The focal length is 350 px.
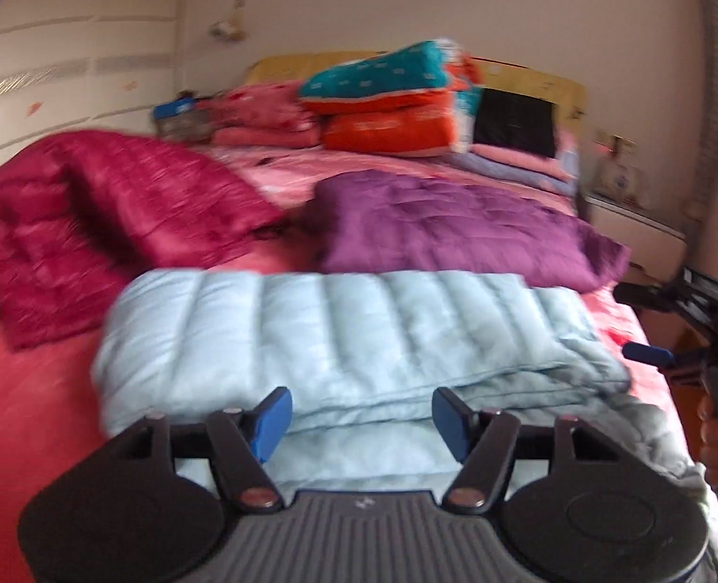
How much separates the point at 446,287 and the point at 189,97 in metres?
2.61

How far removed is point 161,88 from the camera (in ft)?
6.79

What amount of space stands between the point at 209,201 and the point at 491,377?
0.38m

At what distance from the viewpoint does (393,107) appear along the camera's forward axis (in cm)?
121.0

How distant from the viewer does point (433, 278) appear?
0.29 m

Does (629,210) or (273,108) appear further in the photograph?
(273,108)

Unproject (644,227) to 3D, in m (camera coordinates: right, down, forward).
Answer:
(1.200, -0.292, 1.118)

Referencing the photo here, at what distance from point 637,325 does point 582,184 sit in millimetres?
1362

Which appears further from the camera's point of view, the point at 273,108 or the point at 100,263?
the point at 273,108

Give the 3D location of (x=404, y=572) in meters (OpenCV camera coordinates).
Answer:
(0.007, 0.042, 0.040)

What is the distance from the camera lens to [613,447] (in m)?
0.07

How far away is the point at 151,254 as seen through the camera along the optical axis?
0.32 meters

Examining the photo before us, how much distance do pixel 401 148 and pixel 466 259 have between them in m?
1.01

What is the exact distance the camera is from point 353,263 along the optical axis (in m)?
0.39

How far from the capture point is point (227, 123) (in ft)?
5.18

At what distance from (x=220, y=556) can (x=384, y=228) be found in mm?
393

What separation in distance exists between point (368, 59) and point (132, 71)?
6.133 feet

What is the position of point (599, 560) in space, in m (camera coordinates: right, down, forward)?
(0.039, 0.042, 0.034)

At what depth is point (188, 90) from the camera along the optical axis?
2.08m

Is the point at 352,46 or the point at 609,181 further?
the point at 352,46

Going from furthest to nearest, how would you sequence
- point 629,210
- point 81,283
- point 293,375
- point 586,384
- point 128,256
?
point 629,210 > point 128,256 > point 81,283 > point 586,384 > point 293,375

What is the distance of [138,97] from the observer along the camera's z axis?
6.278ft

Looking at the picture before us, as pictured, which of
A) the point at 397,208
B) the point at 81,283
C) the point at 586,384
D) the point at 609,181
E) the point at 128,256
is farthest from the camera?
the point at 609,181
